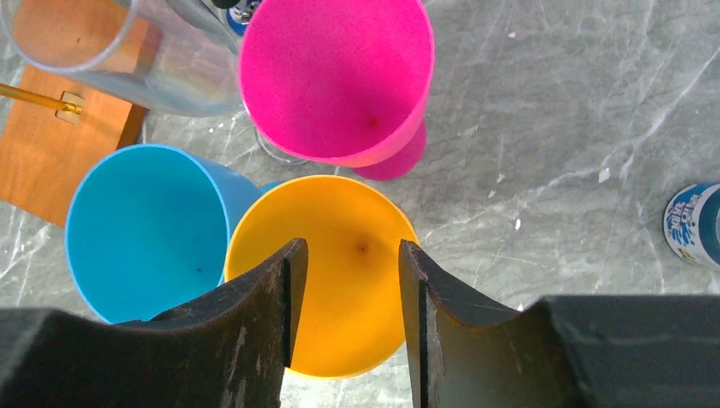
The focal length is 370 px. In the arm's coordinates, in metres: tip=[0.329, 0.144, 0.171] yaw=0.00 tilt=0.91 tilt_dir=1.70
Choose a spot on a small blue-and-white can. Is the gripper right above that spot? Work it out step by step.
Small blue-and-white can: at (695, 225)
Where the gripper would land: (391, 231)
Offset right in the picture ≈ 0.207 m
Offset up in the picture ≈ 0.007 m
Picture right, in the arm's axes = (cos(yaw), sin(yaw)) = (cos(0.00), sin(0.00)) = (1.000, 0.000)
Picture up, in the arm's axes = (-sin(yaw), cos(yaw)) = (0.000, 1.000)
Move = offset right × picture right + offset up × picture up = 0.207 × (1.000, 0.000) + 0.007 × (0.000, 1.000) = (0.207, 0.007) m
New position = tip + move = (0.329, 0.144) + (0.207, 0.007) = (0.536, 0.151) m
Distance to move = √(0.207² + 0.007²) = 0.207 m
Lined up (within 0.02 m)? 0.207 ≥ 0.02, so no
